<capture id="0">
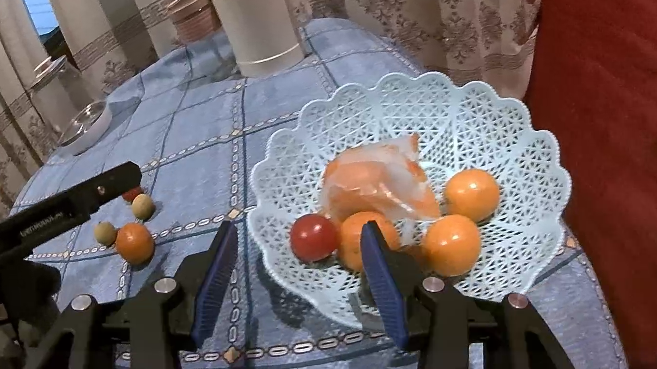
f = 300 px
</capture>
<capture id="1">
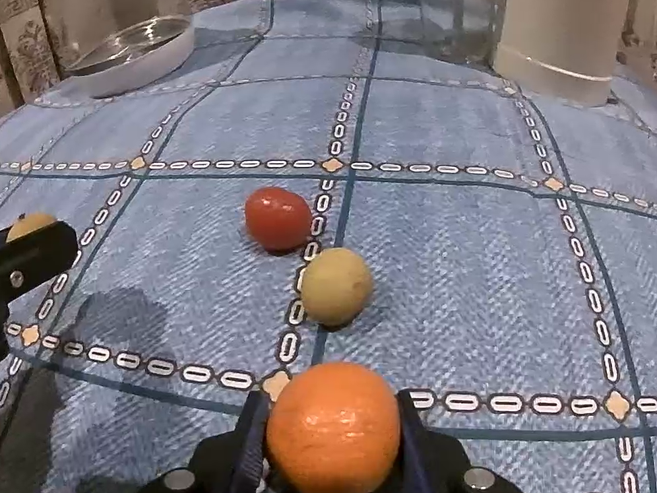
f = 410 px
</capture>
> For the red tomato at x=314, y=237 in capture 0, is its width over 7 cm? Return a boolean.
false
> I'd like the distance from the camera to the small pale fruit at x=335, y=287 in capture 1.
Depth: 13.9 cm.
